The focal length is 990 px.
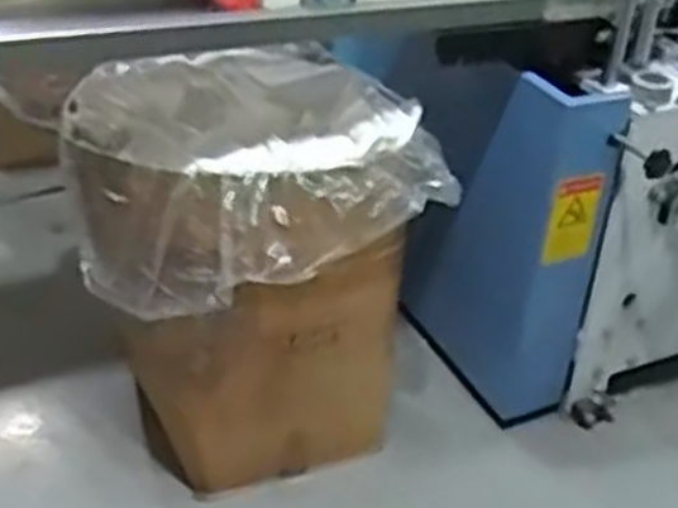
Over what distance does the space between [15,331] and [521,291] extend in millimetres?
1129

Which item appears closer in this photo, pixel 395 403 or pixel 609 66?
pixel 609 66

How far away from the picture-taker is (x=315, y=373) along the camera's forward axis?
6.141 ft

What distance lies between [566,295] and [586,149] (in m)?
0.31

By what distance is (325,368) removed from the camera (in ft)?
6.15

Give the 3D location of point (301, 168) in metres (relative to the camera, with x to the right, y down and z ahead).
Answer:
(-0.062, -0.142, 1.663)

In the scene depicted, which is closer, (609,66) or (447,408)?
(609,66)

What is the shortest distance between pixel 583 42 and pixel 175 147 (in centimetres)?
78.2

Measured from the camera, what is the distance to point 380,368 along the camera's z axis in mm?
1948

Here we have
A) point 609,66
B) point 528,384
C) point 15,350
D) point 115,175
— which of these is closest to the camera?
point 115,175

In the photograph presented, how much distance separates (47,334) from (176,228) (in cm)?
73.3

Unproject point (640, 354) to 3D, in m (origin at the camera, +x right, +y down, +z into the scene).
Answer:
(0.638, 0.213, 2.070)

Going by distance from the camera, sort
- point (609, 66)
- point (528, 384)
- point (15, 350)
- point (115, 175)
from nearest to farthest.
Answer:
point (115, 175) < point (609, 66) < point (528, 384) < point (15, 350)

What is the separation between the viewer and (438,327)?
211.8 cm

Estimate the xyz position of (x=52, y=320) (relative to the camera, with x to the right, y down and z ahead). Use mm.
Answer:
(-635, 147, 2257)

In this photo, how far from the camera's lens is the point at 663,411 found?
214.5 centimetres

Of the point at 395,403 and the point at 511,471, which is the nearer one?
the point at 511,471

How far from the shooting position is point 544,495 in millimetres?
1770

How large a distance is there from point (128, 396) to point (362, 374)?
1.714 ft

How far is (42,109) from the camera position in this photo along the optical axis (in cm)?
282.7

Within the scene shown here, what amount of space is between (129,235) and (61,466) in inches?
21.85

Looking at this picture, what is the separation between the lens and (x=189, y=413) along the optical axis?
189.3cm

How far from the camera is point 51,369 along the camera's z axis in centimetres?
216.2
